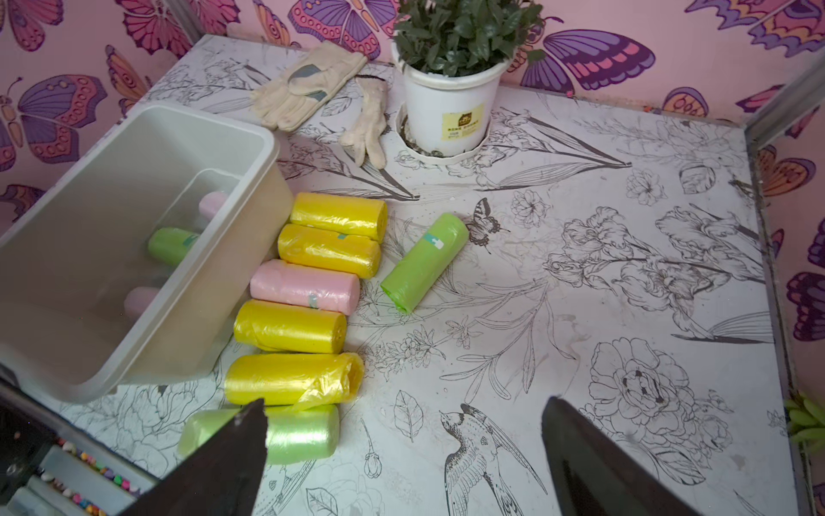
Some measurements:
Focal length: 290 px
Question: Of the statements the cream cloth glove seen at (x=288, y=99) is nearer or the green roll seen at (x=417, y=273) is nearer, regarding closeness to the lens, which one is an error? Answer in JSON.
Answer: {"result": "the cream cloth glove is nearer"}

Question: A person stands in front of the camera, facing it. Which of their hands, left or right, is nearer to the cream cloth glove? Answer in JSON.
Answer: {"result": "right"}

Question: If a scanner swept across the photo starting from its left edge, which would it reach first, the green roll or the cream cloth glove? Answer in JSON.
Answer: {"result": "the cream cloth glove"}

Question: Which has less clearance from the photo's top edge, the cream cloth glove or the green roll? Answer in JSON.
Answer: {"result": "the cream cloth glove"}

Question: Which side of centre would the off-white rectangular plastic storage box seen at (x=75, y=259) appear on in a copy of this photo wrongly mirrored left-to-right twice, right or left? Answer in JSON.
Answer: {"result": "left"}

